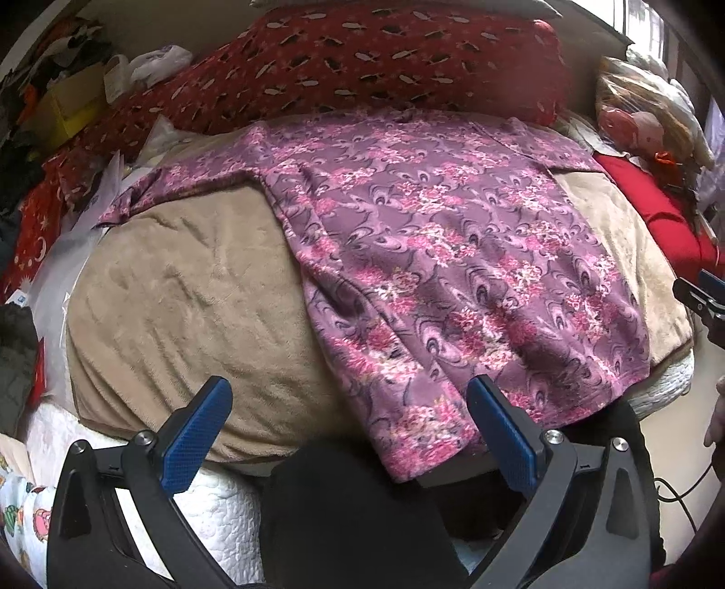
> Pixel 282,129 is how far from the camera, in cm? Leave out the unit.
41.1
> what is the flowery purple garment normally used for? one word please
wearing
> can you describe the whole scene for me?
a purple garment with pink flowers is spread out on a tan cover on what looks like a bed, with a red patterned fabric behind it. there's clutter around the edges, including plastic bags and piled-up clothes or fabric. open gripper jaws with blue pads show at the bottom, and part of another device pokes in on the right.
> What's the depth to pixel 340,378, in cm? Leave out the unit.
18.1
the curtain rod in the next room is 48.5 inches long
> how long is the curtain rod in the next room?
48.5 inches
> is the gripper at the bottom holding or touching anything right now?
doesn't look like it's holding anything
